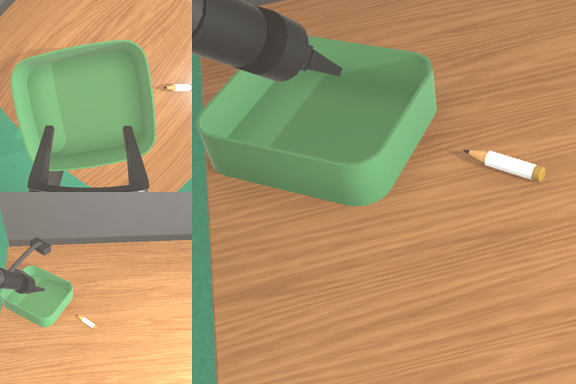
Question: Give me the depth of the marker at 180,87.
A) 32.7 cm B) 22.5 cm
Answer: B

Question: Tell me if the point at 68,177 is nearer to the camera than 75 cm.
A) No B) Yes
Answer: A

Question: Where along the depth axis is the bin at 85,103, counting from the camera?
A) 22.7 cm B) 48.9 cm C) 10.5 cm D) 4.9 cm
Answer: A

Question: Compute the depth of the point at 132,42 in camera coordinates.
A) 5.0 cm B) 9.3 cm C) 17.2 cm
Answer: C

Question: How far away from the viewer does the point at 3,108 sit?
A) 31.9 cm B) 21.9 cm
Answer: B

Question: Seen from the camera, which is farther off, the point at 187,42 or the point at 29,129?
A) the point at 29,129 B) the point at 187,42
Answer: B

